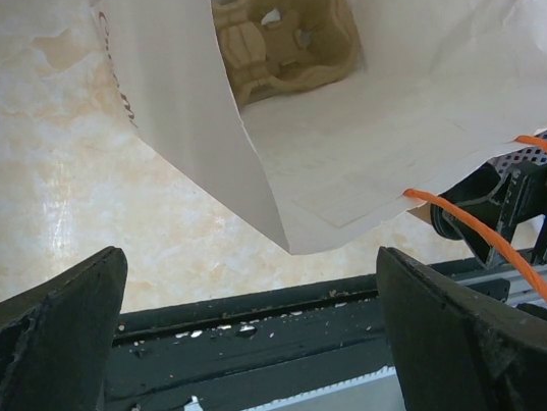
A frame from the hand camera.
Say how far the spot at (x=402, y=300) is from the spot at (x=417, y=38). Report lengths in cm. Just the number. 27
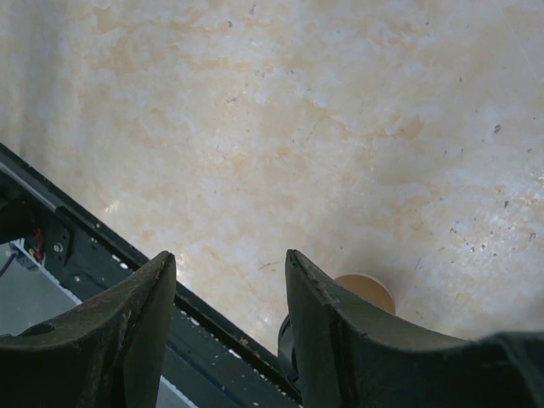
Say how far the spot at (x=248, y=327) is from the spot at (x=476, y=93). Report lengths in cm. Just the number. 32
